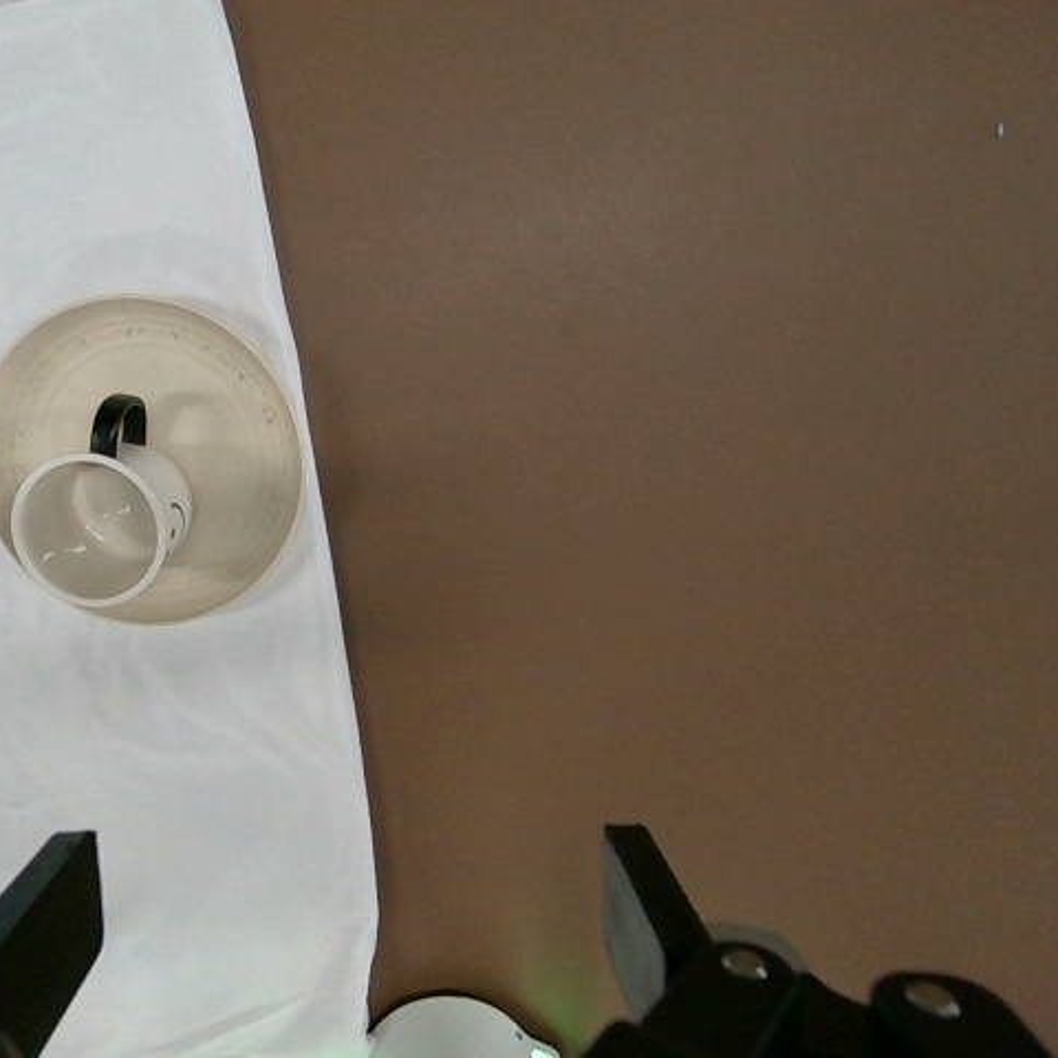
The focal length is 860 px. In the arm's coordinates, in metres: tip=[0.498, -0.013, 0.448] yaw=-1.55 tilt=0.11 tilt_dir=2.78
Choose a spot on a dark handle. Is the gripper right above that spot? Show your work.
Dark handle: pixel (122, 419)
Spot straight below the gripper: (411, 482)
Gap right in the picture: about -0.178 m
Gap up in the picture: about 0.051 m
Picture right, in the arm's axes = (cos(yaw), sin(yaw)) = (cos(-1.55), sin(-1.55)) = (0.021, -1.000)
Picture up, in the arm's axes = (-sin(yaw), cos(yaw)) = (1.000, 0.021)
Move = gap right * picture right + gap up * picture up = -0.178 * (0.021, -1.000) + 0.051 * (1.000, 0.021) = (0.047, 0.179) m
New position = tip + move = (0.498, -0.013) + (0.047, 0.179) = (0.545, 0.166) m
Length of the move = sqrt(0.047^2 + 0.179^2) = 0.185 m
Lined up (within 0.02 m)? 0.185 >= 0.02, so no
